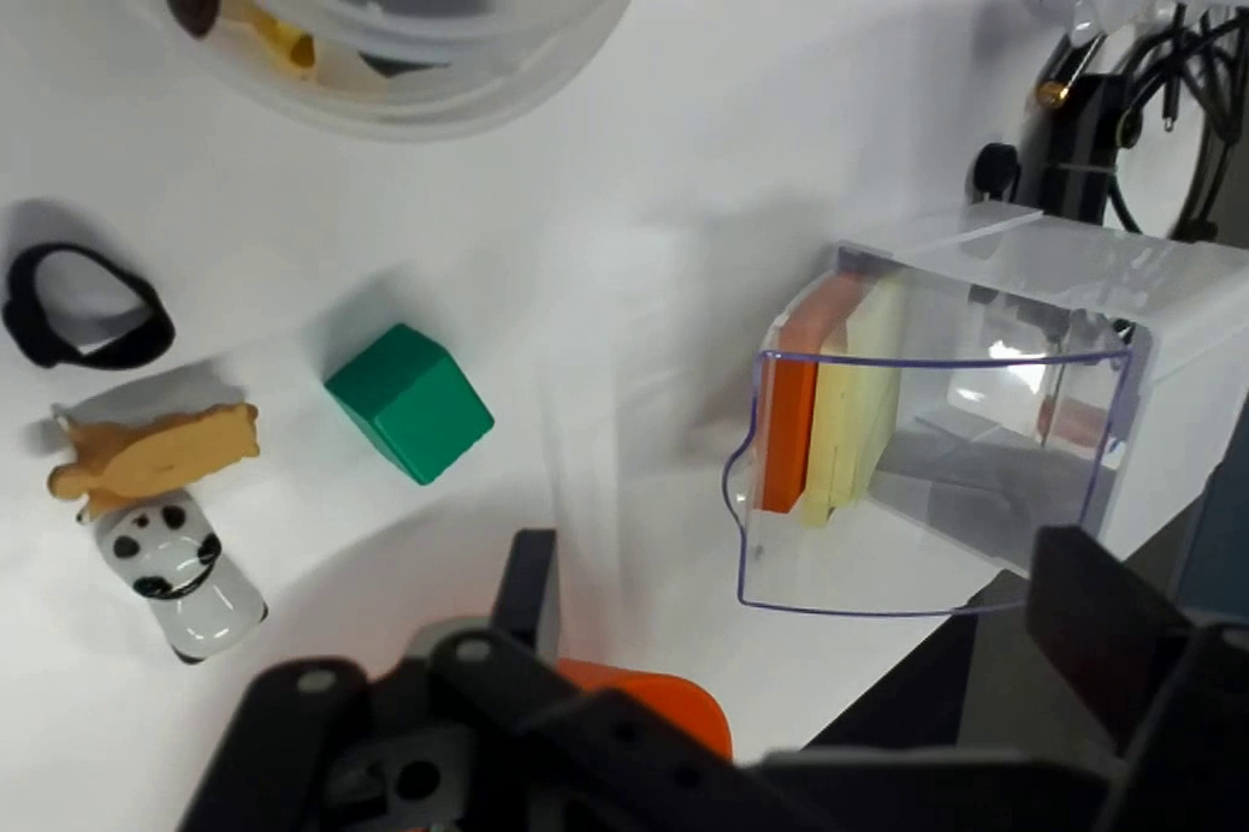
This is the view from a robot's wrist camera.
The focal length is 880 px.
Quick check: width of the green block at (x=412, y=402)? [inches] Approximately 1.7 in.
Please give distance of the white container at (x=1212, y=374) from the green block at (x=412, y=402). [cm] Best guess: 30.3 cm.
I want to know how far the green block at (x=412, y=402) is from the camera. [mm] It's about 246 mm away.
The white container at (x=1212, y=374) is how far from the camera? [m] Roughly 0.344 m from the viewpoint.
